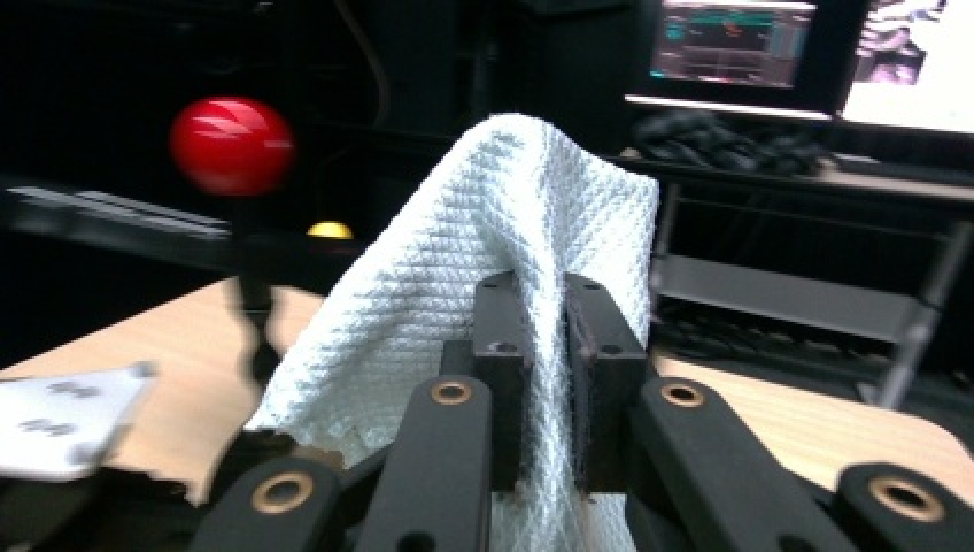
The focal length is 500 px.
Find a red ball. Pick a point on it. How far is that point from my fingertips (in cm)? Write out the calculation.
Where the fingertips would meet: pixel (526, 305), depth ≈ 11.2 cm
Red ball: pixel (230, 143), depth ≈ 14.2 cm
Ahead = object depth − fingertip depth = 14.2 − 11.2 = 3.0 cm
Right of the fingertips ≈ -8.2 cm
Down from the fingertips ≈ -4.4 cm
Straight-line distance = √(ahead² + right² + down²) = √(3.0² + (-8.2)² + (-4.4)²) = 9.8 cm
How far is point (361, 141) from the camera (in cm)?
135.8
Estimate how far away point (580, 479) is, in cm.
7.9
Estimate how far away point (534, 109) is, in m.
1.72
